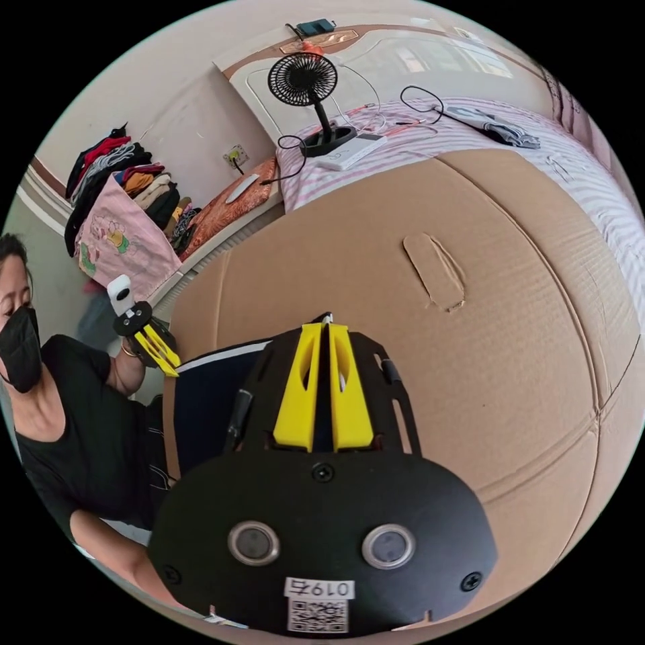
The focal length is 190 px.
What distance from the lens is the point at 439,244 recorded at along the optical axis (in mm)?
247

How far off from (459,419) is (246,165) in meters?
2.029

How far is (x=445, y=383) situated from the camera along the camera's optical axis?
18.1cm

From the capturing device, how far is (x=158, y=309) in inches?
43.47

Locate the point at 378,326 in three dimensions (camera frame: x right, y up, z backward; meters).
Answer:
(0.070, 0.005, -0.243)

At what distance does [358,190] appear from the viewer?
0.393 meters

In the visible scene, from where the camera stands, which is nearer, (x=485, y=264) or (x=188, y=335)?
(x=485, y=264)

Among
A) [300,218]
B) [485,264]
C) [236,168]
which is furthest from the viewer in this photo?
[236,168]

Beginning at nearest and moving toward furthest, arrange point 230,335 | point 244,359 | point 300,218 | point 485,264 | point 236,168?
point 485,264
point 244,359
point 230,335
point 300,218
point 236,168

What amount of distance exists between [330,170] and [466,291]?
620mm

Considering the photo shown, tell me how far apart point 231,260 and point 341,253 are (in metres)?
0.371

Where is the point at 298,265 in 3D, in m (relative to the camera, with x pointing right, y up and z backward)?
(-0.052, 0.128, -0.361)

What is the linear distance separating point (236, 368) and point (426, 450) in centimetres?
30.5

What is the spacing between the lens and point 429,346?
0.671ft

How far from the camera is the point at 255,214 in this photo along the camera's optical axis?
81.4 cm

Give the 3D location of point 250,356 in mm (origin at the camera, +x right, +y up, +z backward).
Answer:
(-125, -44, -301)

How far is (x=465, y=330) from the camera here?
0.626ft

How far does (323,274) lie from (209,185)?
1.908 m

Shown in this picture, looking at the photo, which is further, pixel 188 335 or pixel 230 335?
pixel 188 335

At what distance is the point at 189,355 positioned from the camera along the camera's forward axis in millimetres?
418

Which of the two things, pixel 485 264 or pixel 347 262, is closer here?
pixel 485 264

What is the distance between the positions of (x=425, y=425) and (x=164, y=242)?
1.399m

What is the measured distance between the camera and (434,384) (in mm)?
186
